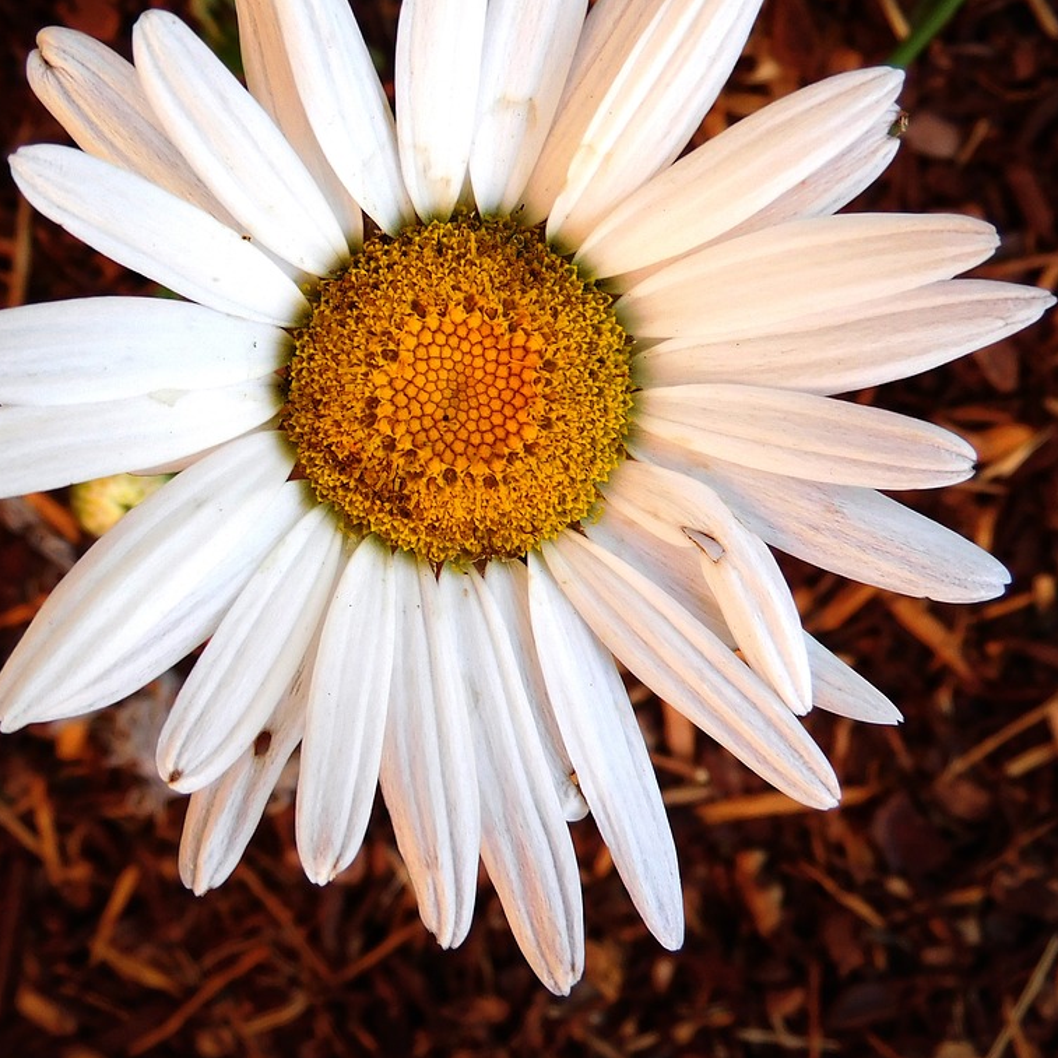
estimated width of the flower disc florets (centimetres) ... 2.3
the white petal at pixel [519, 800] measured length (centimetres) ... 2.9
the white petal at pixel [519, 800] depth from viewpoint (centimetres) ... 12.4
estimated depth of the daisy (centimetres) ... 12.4
